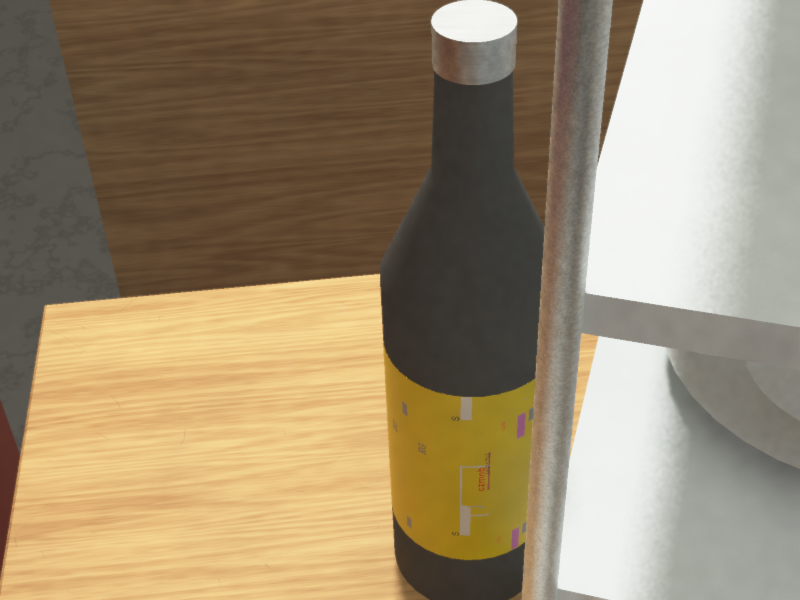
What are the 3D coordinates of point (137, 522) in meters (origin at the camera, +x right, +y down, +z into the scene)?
(-0.139, 0.118, 0.649)

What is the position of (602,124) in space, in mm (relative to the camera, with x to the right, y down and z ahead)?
(177, -153, 1070)

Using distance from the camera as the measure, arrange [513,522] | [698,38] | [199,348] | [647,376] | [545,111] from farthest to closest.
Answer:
[545,111] > [199,348] > [513,522] > [647,376] > [698,38]

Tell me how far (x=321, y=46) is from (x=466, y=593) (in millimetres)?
535

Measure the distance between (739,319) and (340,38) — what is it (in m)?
0.707

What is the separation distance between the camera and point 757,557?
0.436 meters

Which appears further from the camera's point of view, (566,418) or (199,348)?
(199,348)

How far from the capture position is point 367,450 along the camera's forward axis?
2.236ft

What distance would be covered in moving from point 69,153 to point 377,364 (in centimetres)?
149.5

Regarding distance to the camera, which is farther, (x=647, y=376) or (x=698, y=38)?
(x=647, y=376)

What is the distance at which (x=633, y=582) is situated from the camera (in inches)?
16.92

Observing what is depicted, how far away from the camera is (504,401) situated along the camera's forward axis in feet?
1.665

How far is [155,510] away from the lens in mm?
654

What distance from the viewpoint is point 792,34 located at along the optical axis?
0.438 meters

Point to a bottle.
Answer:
[464,326]

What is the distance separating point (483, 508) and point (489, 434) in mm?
49

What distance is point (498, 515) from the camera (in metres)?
0.557

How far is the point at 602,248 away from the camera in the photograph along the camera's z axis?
1.153 feet
